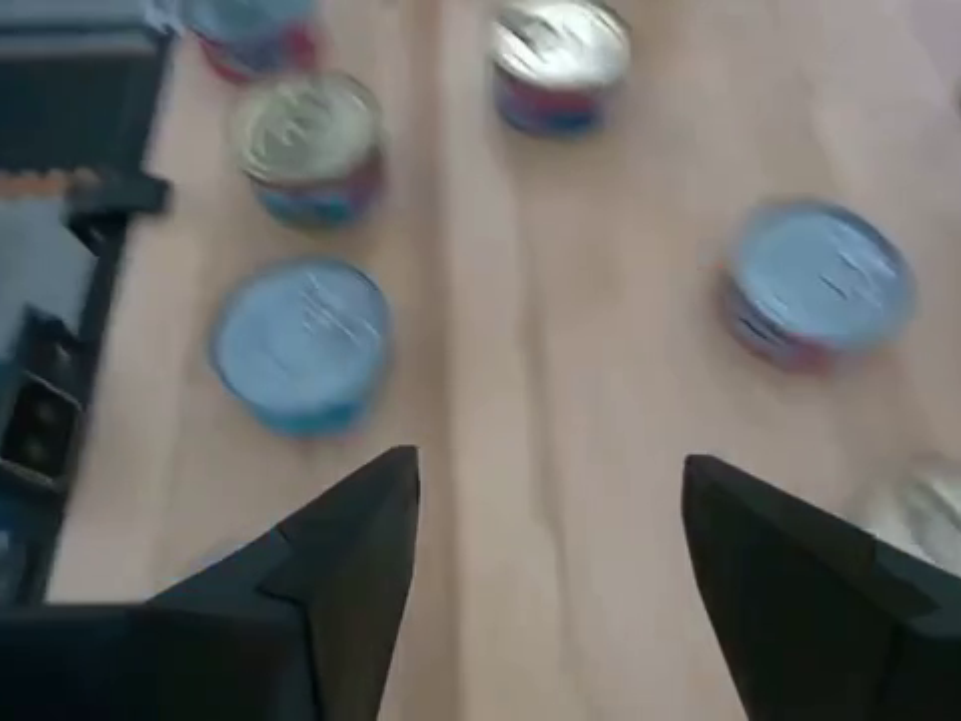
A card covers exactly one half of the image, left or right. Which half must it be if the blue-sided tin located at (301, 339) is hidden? left
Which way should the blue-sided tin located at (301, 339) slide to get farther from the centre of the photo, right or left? left
